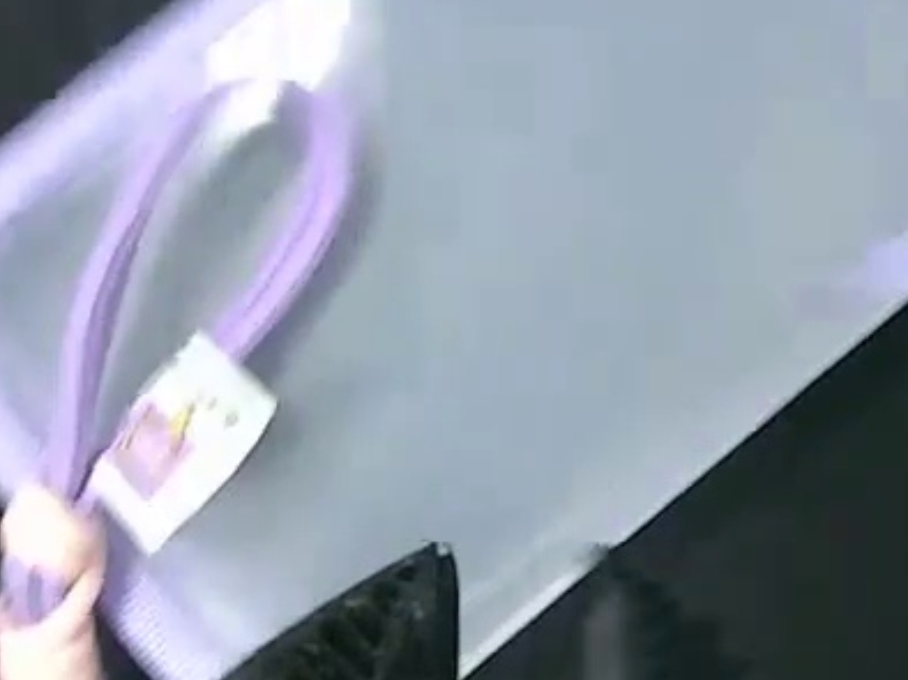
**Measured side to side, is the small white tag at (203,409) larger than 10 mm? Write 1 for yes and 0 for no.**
1

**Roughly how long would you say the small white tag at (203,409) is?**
38 mm

